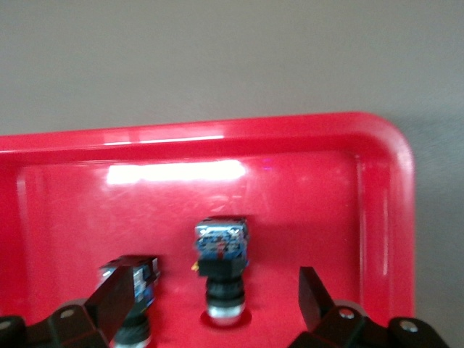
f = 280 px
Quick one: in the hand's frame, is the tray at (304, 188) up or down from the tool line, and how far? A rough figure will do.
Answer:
Up: 5 cm
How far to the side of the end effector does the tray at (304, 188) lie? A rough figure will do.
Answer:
Right: 6 cm
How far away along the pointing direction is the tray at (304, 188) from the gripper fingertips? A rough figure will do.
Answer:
Roughly 5 cm
